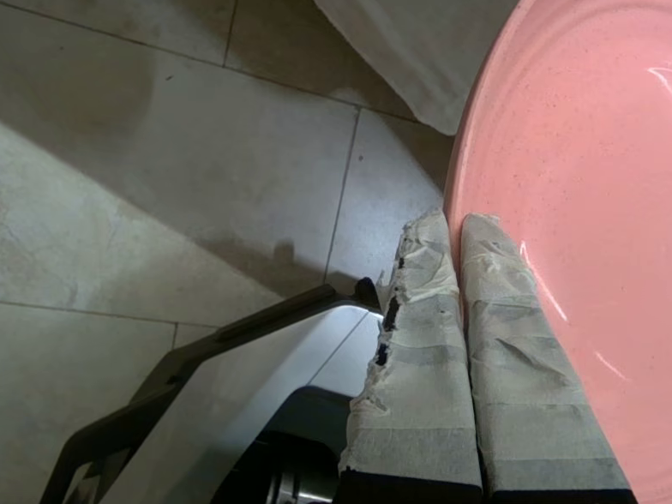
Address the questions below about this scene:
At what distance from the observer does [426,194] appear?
0.801 m

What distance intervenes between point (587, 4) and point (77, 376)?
28.62 inches

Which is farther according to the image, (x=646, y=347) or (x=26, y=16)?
(x=26, y=16)

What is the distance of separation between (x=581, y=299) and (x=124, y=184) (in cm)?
63.7

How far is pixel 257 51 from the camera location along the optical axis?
716 millimetres

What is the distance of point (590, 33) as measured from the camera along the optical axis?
0.161m

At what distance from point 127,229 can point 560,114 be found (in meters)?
0.638

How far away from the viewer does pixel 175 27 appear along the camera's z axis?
0.691 meters

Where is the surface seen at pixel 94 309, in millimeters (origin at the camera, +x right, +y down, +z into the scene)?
(-292, 71, 720)

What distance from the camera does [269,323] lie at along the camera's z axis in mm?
548

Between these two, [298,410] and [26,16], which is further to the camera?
[26,16]

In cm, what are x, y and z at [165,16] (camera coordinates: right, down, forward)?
(-19.7, -27.5, 68.7)

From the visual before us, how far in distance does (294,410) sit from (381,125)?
1.346 ft

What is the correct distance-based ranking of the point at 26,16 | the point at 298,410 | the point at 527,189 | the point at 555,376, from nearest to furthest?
1. the point at 555,376
2. the point at 527,189
3. the point at 298,410
4. the point at 26,16

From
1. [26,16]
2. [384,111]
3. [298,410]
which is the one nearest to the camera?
[298,410]

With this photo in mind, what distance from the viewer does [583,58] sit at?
0.162 metres

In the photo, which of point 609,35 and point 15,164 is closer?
point 609,35

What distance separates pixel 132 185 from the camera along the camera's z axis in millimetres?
709

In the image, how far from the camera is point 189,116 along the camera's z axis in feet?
2.332

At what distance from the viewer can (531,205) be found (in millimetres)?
162

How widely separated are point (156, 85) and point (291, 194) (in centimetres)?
20.5

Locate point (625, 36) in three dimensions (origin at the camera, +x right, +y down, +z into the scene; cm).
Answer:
(9.1, -6.8, 16.6)

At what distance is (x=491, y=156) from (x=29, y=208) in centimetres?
66.4
